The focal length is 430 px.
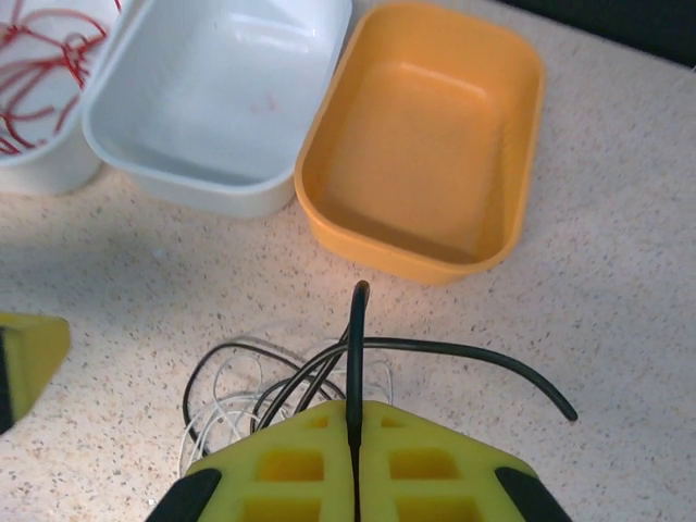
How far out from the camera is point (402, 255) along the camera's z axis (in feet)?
0.909

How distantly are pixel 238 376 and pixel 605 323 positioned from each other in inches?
11.48

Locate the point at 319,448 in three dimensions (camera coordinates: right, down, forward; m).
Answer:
(-0.005, 0.030, 0.070)

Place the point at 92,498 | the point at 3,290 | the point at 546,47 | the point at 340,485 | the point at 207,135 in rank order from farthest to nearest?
the point at 546,47
the point at 207,135
the point at 3,290
the point at 92,498
the point at 340,485

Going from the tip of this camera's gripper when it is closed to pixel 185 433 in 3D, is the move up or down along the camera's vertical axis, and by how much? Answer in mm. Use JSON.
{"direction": "down", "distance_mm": 77}

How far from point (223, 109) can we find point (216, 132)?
0.086 ft

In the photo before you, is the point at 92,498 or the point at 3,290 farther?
the point at 3,290

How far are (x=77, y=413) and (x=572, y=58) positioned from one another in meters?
0.563

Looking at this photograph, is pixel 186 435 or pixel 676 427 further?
pixel 676 427

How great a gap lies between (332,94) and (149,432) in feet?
0.896

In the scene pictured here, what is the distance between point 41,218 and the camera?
1.100ft

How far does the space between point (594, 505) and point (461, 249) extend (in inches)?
8.03

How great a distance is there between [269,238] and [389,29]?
0.721 ft

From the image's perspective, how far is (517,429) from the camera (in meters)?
0.307

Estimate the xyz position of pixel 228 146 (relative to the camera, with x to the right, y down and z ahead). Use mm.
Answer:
(-106, -104, 372)

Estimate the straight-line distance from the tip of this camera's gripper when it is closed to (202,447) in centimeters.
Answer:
23.1

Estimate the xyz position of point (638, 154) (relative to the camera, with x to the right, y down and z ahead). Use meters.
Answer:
(0.284, -0.108, 0.414)

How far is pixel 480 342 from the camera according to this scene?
0.329 metres

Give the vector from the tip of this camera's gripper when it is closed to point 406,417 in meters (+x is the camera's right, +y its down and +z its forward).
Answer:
(0.009, -0.006, -0.012)

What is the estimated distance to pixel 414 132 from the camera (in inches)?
15.56

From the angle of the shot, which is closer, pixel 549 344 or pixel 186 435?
pixel 186 435

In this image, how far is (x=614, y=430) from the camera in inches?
12.28

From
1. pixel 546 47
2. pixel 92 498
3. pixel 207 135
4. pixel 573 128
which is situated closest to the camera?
pixel 92 498

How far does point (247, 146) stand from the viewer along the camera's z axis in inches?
14.71

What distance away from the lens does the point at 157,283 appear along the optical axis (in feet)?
1.062

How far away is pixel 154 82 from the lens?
369mm

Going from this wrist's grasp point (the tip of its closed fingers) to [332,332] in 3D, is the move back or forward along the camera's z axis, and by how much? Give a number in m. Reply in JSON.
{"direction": "forward", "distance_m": 0.229}
